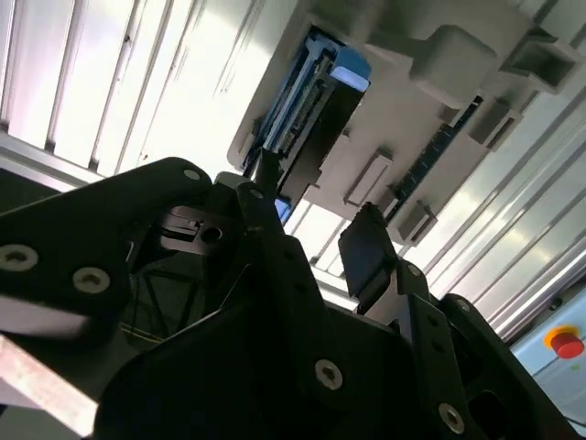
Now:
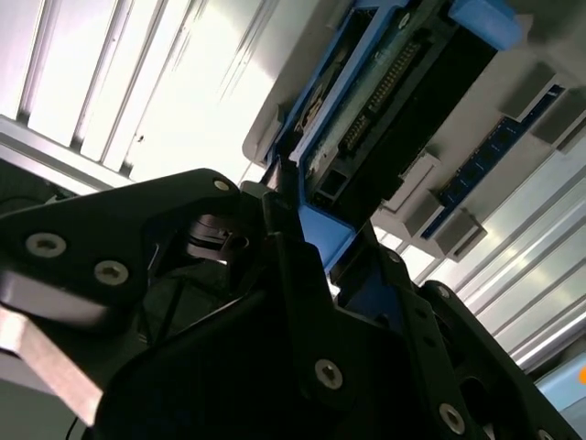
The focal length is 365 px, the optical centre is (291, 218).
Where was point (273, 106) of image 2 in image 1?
[249, 121]
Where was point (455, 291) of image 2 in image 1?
[422, 273]
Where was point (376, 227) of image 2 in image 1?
[348, 221]
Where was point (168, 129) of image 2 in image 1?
[166, 146]
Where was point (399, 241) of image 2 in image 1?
hidden
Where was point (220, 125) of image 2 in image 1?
[208, 140]
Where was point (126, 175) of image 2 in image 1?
hidden
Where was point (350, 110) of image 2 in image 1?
[280, 137]
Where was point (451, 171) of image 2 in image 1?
[404, 170]
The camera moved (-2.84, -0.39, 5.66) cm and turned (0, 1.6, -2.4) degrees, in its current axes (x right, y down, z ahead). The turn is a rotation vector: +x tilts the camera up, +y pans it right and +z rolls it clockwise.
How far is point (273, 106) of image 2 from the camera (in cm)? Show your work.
Match in image 1: (249, 121)
Lens distortion: small
Without the rotation = (249, 121) rotated by (0, -1.6, 2.4) degrees = (243, 119)
Disparity in x = 243 − 273 = -30 px
Pixels from centre = 243 − 291 = -48 px
Depth = (focal length × move right − pixels from centre × move ahead) / disparity = (365 × (-2.84) − (-48) × 5.66) / (-30) = (-1036.6 − (-271.68)) / (-30) = -764.92 / (-30) = 25.5 cm
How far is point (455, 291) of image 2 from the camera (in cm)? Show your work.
Match in image 1: (422, 273)
Lens distortion: small
Without the rotation = (422, 273) rotated by (0, -1.6, 2.4) degrees = (408, 278)
Disparity in x = 408 − 455 = -47 px
Pixels from centre = 408 − 291 = 117 px
Depth = (focal length × move right − pixels from centre × move ahead) / disparity = (365 × (-2.84) − 117 × 5.66) / (-47) = (-1036.6 − 662.22) / (-47) = -1698.82 / (-47) = 36.1 cm
